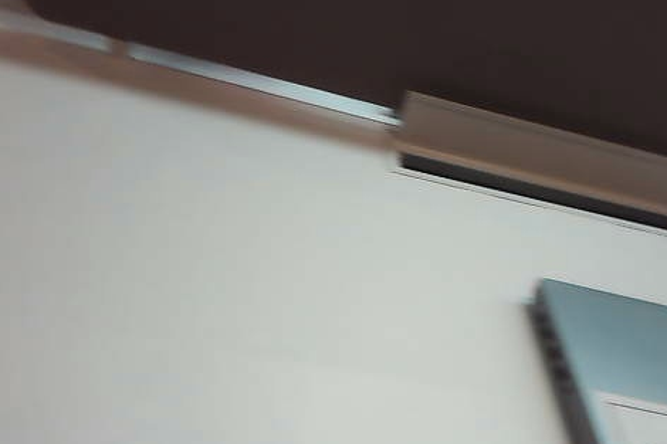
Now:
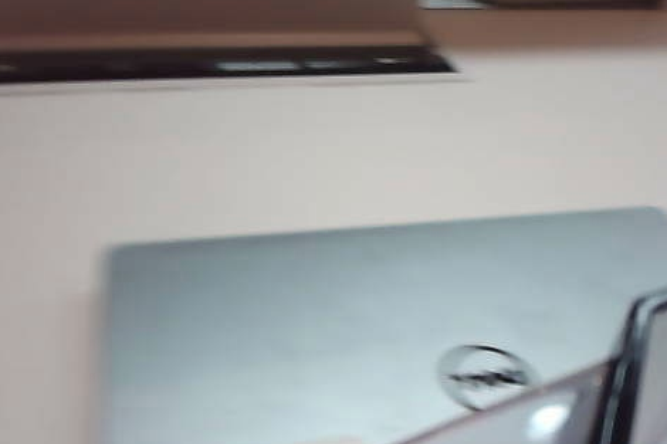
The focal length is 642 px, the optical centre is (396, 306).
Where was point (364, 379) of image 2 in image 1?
out of view
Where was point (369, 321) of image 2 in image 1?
out of view
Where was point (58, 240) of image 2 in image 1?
[488, 270]
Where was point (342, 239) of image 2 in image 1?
out of view
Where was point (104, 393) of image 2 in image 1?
[568, 350]
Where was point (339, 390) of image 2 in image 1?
out of view
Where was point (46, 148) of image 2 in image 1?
[461, 217]
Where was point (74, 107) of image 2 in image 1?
[469, 198]
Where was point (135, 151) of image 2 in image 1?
[515, 233]
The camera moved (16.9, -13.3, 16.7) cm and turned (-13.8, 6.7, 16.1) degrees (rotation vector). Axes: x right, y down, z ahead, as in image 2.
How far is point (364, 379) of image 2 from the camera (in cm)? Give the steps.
Match in image 1: out of view, so can't triangulate
Estimated depth ≈ 27.6 cm
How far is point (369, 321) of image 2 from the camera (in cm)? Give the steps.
Match in image 1: out of view, so can't triangulate
Estimated depth ≈ 30.1 cm
